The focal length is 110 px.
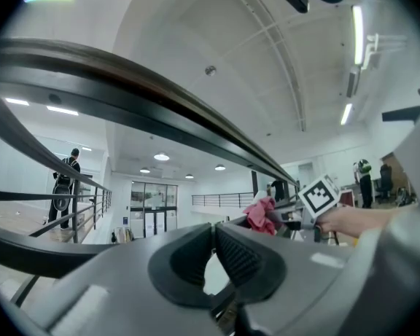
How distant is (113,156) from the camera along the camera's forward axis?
9.906ft

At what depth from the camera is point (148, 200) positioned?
242.76 inches

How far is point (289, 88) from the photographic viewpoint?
6.659 feet

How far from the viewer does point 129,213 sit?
509.6cm

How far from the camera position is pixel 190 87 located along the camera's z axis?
6.443ft

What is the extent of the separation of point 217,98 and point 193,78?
739mm

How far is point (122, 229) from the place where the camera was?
450.4 centimetres

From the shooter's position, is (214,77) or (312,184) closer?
(312,184)

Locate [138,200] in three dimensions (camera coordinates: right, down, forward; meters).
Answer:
(-4.262, 1.943, 5.702)

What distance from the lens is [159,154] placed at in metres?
3.258

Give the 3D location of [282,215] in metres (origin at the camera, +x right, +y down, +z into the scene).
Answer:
(0.184, 0.121, 0.236)

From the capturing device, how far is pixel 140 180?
5.969m

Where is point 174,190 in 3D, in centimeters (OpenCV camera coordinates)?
(-260.3, 162.8, 760.7)

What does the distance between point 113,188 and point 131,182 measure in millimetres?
1080

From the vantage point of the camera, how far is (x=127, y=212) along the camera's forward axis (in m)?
5.022

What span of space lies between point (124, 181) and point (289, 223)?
7.169 metres

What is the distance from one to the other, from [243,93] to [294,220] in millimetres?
2788

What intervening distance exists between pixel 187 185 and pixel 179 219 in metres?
2.357

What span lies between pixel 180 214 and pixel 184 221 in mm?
606

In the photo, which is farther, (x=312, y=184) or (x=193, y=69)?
(x=193, y=69)
